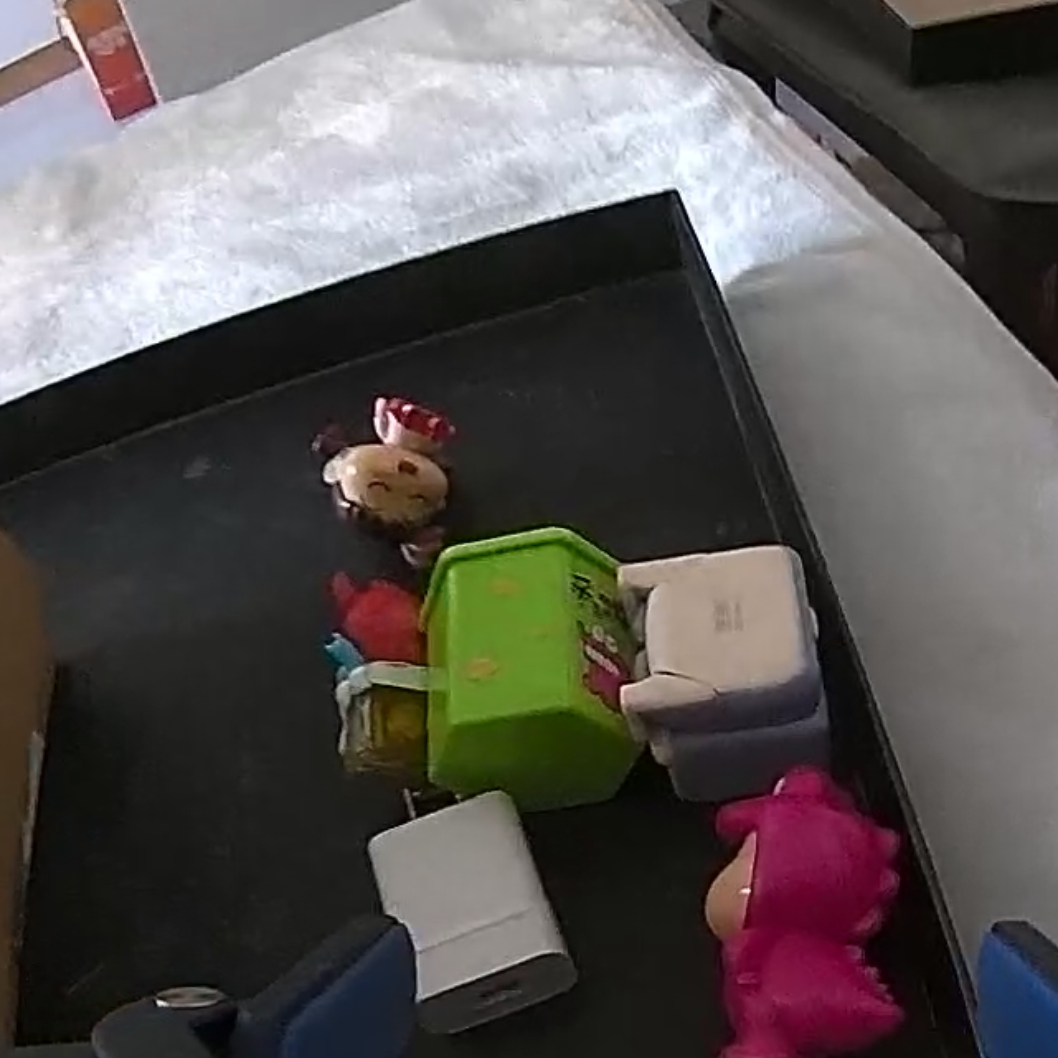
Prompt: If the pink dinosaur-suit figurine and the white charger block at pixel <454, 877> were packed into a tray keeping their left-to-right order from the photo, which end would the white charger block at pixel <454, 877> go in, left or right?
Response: left

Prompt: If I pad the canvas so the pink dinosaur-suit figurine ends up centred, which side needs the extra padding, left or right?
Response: right

